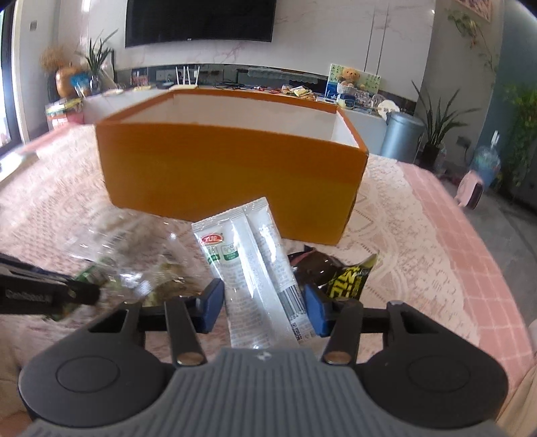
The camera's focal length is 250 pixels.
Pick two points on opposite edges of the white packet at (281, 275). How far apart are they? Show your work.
Physical size ≈ 1.2 cm
Opposite edges: (271, 280), (292, 271)
Apparent size = √((292 - 271)² + (280 - 271)²) = 23 px
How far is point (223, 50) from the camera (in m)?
1.510
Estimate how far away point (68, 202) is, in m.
0.284
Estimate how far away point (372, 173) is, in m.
0.449
